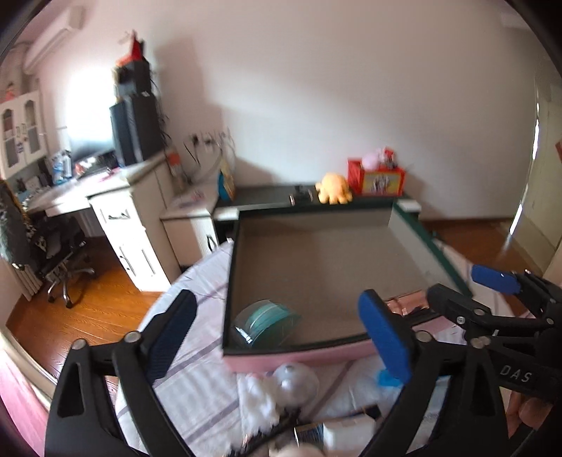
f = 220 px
> Less than 0.1 metres from the camera: is that where the point at (x=439, y=253) is?
No.
> In terms of depth, which comes first from the camera: the point at (x=429, y=364) or the point at (x=321, y=332)?
point at (x=429, y=364)
> Roughly how far is the point at (x=181, y=180) from the point at (x=321, y=332) in the actual scene in m? Number only.
1.240
> Which is the closer of the two, the point at (x=181, y=180) or the point at (x=248, y=49)?
point at (x=248, y=49)
> Distance of the point at (x=410, y=295) relative to the point at (x=429, y=364) in m? Number only.
0.178
> Where along the depth axis is the point at (x=410, y=295), counting from the camera in m? Number only.
0.195
> How far off is the point at (x=345, y=181) from whoever took this picture in m? Number only.
1.085
